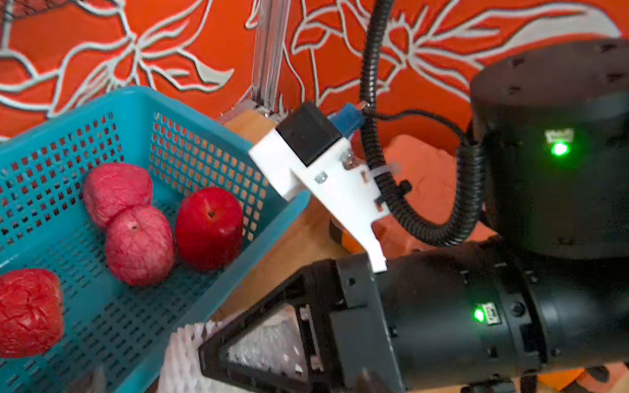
Question: depth from camera for point (132, 170)
Roughly is fine. Tell me briefly.
Answer: From the viewpoint of this photo, point (132, 170) is 41 centimetres away.

Question: Who is nearer to the camera, point (525, 390) or point (162, 268)? Tell me briefly.
Answer: Checking point (525, 390) against point (162, 268), the one with less depth is point (525, 390).

Question: Distance from point (525, 390) to point (160, 290)? Roughly is fine. Tell me briefly.
Answer: Point (160, 290) and point (525, 390) sit about 30 centimetres from each other.

